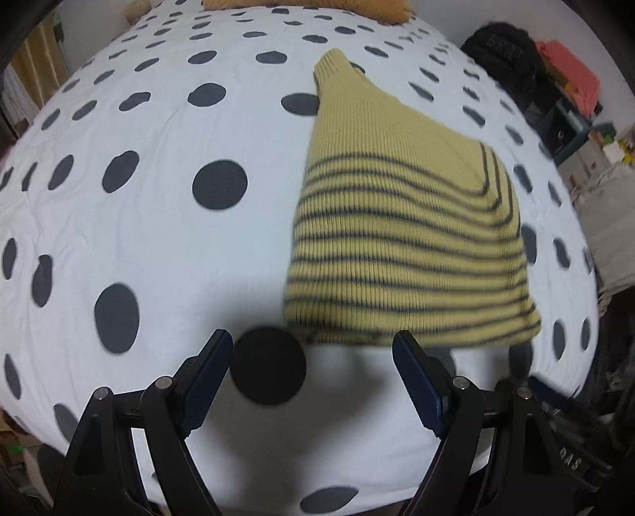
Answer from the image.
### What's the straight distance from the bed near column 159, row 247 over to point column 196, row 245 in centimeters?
About 3.8 centimeters

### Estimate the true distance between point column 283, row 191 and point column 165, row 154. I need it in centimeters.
About 15.3 centimeters

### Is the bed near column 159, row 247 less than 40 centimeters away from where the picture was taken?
Yes

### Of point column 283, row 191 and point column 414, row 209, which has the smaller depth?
Point column 414, row 209

